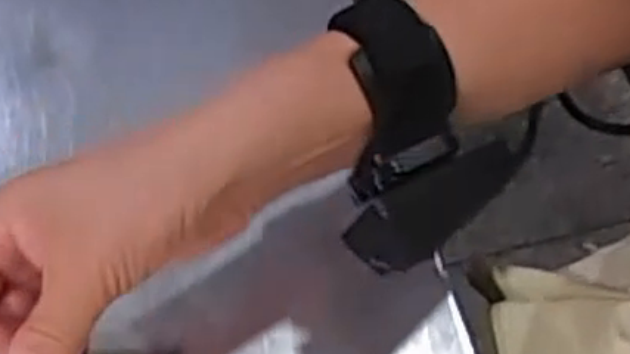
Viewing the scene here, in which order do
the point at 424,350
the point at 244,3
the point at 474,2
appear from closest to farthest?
the point at 474,2 < the point at 424,350 < the point at 244,3

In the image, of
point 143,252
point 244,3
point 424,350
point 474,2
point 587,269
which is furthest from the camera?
point 244,3

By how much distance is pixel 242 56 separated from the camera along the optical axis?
555 mm

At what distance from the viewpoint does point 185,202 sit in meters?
0.350

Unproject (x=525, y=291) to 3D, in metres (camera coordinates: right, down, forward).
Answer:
(0.102, 0.055, 0.501)

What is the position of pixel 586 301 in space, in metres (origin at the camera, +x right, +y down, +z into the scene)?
(0.117, 0.054, 0.448)

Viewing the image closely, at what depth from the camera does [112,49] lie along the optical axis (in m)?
0.551

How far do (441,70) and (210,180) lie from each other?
92 millimetres

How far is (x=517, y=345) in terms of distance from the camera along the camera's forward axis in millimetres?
473

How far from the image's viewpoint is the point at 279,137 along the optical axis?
36.1cm

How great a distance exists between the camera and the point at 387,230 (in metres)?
0.384

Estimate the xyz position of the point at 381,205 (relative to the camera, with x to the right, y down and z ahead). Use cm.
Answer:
(2.5, 1.1, 38.2)

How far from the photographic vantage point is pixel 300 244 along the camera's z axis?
0.519 meters

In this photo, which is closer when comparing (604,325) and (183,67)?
(604,325)

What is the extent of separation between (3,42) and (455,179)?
10.75 inches

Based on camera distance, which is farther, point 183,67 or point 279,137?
point 183,67

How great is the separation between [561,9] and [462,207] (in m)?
0.085

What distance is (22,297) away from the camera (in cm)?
36.1

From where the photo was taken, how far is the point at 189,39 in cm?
55.5

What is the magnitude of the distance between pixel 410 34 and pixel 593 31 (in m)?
0.082

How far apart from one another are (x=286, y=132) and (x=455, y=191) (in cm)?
7.6

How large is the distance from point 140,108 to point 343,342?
0.577 feet

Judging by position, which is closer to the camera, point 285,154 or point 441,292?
point 285,154
